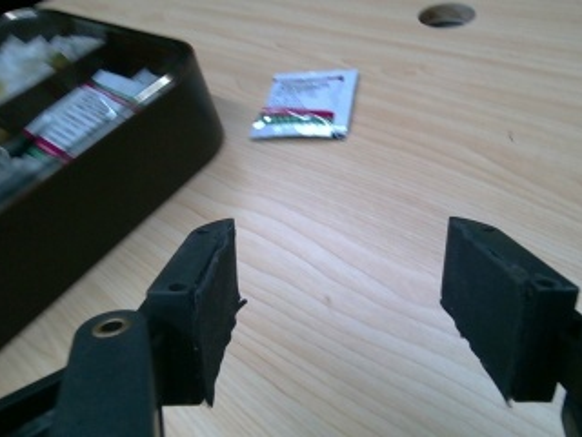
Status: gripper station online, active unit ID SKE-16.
camera to the spot at pixel <224, 53> distance pls

38.1 cm from the camera.

Is the loose packet at <306, 102> nearer the camera than the spot at pixel <295, 248> is?

no

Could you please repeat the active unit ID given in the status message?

The active unit ID is SKE-16.

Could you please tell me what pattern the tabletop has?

The tabletop has a pale wood-grain pattern.

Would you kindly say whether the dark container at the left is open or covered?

The dark container is open at the top.

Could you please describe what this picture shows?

The picture shows two black gripper fingers over a light wooden table, with a small shiny packet lying on it and a dark box of packets at the left.

Where along the depth axis is the spot at pixel <191, 297>, counting from the camera?

The spot at pixel <191, 297> sits about 6.8 cm away.

I need to know if the spot at pixel <521, 119> is closer than 11 cm to the camera.

no

